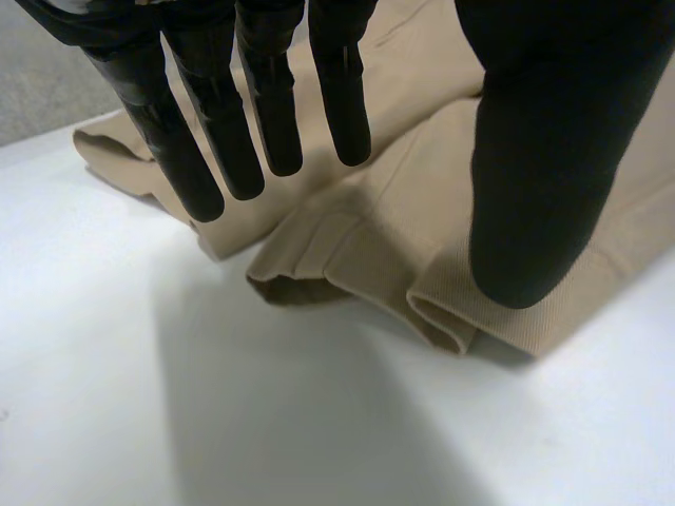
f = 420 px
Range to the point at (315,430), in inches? Looks like 4.7 inches.
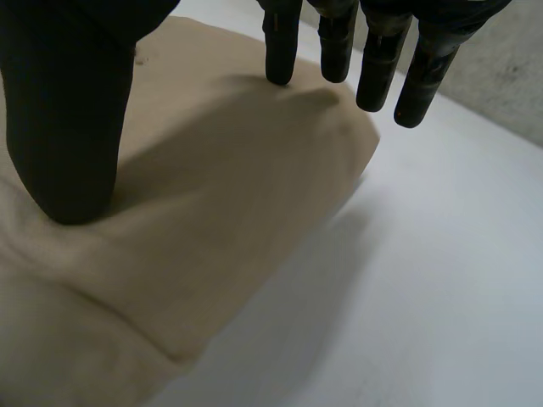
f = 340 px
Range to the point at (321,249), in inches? Looks like 7.0 inches.
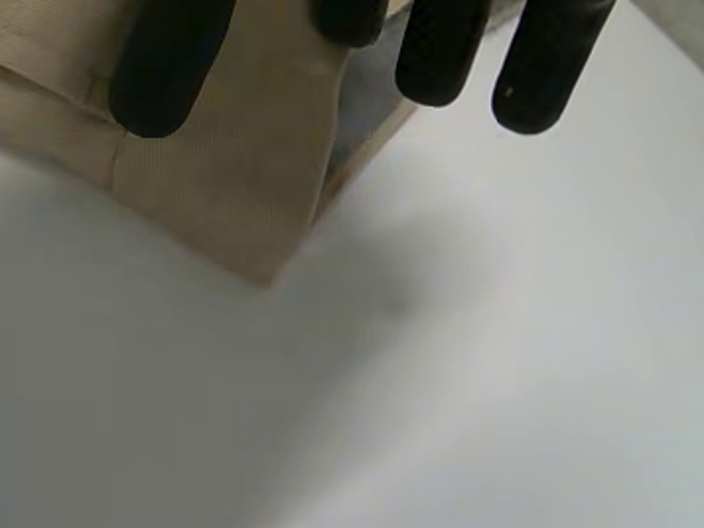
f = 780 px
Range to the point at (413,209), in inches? Looks like 8.8 inches.
